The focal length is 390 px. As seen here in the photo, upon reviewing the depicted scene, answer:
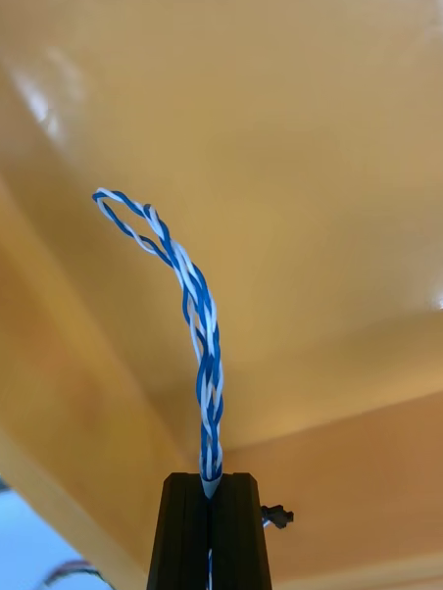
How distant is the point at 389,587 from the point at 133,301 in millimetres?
152

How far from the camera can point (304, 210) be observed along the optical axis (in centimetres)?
14.5

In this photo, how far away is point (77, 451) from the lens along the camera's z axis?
13.4cm

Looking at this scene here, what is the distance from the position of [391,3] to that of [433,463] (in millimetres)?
169

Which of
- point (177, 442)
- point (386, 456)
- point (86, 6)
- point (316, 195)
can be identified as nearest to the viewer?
point (86, 6)

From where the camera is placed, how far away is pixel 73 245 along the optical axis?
5.99 inches

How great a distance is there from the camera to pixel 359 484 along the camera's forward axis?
0.168 metres

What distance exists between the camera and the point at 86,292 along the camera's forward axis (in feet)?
0.531

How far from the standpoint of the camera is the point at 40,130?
132mm

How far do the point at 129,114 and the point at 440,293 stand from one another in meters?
0.140

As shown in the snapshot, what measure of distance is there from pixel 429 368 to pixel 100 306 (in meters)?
0.153

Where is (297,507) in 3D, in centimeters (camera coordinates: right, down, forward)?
(3.4, 9.4, 17.1)

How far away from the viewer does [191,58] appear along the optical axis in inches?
4.80

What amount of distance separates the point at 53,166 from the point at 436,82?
0.433 feet

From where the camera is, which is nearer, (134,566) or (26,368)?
(26,368)

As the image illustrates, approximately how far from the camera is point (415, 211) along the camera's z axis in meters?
0.145

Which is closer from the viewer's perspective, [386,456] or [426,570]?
[426,570]

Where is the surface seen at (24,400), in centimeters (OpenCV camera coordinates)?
(-6.2, 3.3, 11.9)

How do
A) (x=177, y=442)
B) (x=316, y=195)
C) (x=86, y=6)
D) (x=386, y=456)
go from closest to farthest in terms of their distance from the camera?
(x=86, y=6) → (x=316, y=195) → (x=386, y=456) → (x=177, y=442)

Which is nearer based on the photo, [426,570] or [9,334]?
[9,334]

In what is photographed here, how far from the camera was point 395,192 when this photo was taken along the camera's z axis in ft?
0.465

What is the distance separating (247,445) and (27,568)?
0.198 meters

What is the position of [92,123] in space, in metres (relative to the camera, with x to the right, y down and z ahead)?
(-0.044, -0.059, 0.131)
